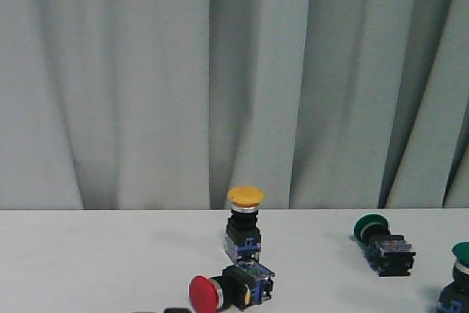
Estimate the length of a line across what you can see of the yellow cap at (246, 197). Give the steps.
Real size: about 3.6 cm
Opposite edges: (228, 197), (263, 197)
Apparent size = 263 - 228 = 35 px
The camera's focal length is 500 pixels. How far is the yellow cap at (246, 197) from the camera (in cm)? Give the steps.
Distance = focal length * real size / apparent size = 500 * 3.6 / 35 = 51.4 cm
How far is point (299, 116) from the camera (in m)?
0.64
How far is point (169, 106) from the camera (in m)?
0.60
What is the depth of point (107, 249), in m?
0.58
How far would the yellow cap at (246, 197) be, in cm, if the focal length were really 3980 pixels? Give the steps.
Distance = focal length * real size / apparent size = 3980 * 3.6 / 35 = 409.4 cm
